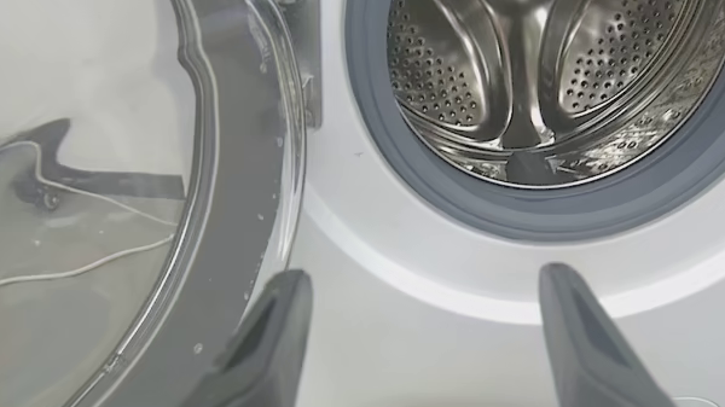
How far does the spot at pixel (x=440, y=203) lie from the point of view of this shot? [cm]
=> It's roughly 50.7 cm from the lens.
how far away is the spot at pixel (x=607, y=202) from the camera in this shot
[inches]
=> I'd estimate 19.6 in.
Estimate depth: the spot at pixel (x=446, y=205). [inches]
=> 20.0 in from the camera.
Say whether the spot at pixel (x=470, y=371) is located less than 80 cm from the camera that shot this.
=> yes
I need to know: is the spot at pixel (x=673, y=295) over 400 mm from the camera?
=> yes
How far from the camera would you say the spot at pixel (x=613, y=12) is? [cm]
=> Close to 76.7 cm.
